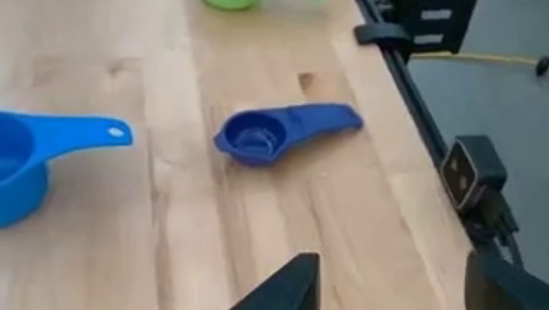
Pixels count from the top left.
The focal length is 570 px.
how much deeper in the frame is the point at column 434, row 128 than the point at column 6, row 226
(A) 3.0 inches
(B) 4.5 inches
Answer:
(A) 3.0 inches
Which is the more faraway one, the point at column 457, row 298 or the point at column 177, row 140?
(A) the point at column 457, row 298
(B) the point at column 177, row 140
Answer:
(B) the point at column 177, row 140
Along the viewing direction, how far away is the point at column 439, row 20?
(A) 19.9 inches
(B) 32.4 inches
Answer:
(B) 32.4 inches
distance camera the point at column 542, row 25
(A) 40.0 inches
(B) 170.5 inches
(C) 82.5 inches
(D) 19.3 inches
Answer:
(C) 82.5 inches
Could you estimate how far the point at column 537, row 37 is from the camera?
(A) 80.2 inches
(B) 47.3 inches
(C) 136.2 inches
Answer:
(A) 80.2 inches
